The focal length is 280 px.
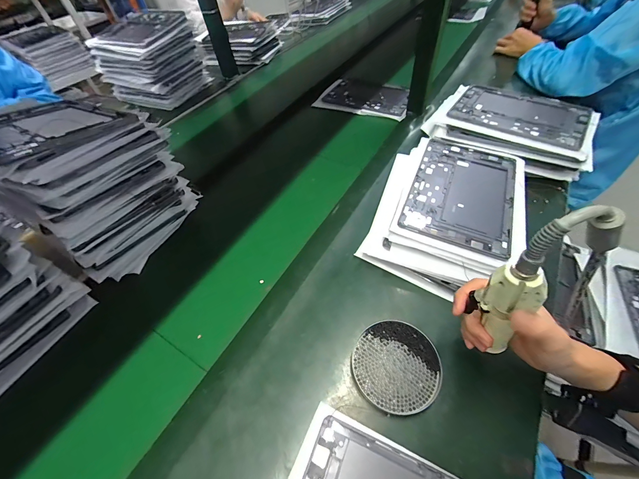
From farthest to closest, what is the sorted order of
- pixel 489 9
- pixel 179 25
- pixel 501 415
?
pixel 489 9, pixel 179 25, pixel 501 415

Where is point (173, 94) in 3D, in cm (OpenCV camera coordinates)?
(-44.8, -44.4, 84.9)

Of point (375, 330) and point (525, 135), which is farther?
point (525, 135)

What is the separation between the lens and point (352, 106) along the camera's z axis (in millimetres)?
802

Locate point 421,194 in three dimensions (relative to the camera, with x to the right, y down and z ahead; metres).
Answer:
(0.180, -0.078, 0.487)

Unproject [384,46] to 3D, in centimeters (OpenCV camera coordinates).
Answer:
(22.2, -65.6, 94.3)

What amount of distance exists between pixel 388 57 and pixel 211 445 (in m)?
1.094

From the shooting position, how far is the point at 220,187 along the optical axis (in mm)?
711

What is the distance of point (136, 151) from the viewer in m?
0.432

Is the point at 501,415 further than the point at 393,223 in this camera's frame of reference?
No

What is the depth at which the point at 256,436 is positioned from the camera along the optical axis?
0.340 meters

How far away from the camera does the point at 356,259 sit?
1.577 ft

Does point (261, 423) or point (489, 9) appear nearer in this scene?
point (261, 423)

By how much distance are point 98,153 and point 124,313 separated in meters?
0.400

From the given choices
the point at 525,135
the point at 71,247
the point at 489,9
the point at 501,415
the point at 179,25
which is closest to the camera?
the point at 501,415

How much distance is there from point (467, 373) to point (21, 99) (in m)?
1.457

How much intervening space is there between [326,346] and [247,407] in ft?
0.420

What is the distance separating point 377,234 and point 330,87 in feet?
2.047

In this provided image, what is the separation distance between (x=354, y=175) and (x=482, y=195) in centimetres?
25.7

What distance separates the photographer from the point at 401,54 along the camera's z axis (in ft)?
2.941

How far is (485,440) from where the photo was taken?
32.7cm

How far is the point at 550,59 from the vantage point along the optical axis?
0.699 m

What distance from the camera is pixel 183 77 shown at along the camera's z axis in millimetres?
853
